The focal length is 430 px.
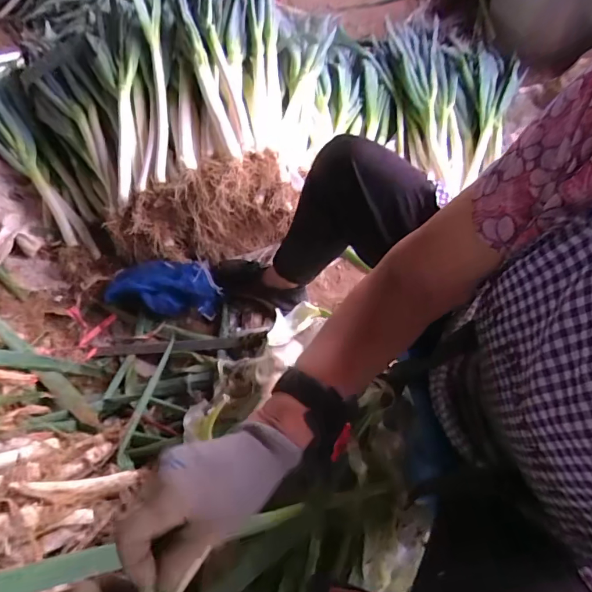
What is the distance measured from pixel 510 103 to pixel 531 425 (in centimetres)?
126.9

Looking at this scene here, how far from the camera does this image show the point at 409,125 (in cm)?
124.9

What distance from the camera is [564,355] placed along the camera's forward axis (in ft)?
0.80

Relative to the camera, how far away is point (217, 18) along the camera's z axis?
1054 millimetres

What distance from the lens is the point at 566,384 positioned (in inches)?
9.61

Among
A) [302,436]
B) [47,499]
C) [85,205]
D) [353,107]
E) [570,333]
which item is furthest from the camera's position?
[353,107]

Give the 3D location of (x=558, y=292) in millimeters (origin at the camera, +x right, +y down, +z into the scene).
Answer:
(157, -2, 256)

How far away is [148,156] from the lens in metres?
0.91

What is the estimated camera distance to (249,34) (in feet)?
3.49

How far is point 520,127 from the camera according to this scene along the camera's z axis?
1231 mm

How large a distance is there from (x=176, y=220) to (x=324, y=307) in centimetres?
37.1

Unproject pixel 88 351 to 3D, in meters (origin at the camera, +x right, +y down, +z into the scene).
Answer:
(-0.422, 0.113, 0.871)

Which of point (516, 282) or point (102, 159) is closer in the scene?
point (516, 282)

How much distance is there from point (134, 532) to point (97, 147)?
1046 mm

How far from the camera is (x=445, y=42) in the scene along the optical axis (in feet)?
4.48

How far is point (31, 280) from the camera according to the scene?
989 millimetres

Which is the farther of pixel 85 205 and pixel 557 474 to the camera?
pixel 85 205

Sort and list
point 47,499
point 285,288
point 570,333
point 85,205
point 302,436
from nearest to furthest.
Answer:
point 570,333 → point 302,436 → point 47,499 → point 285,288 → point 85,205

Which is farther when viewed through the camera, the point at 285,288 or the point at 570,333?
the point at 285,288

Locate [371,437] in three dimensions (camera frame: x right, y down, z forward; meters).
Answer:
(0.104, 0.193, 0.584)

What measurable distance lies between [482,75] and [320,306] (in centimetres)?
89.5

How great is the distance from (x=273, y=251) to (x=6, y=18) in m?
1.55

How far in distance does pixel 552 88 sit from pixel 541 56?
0.17m
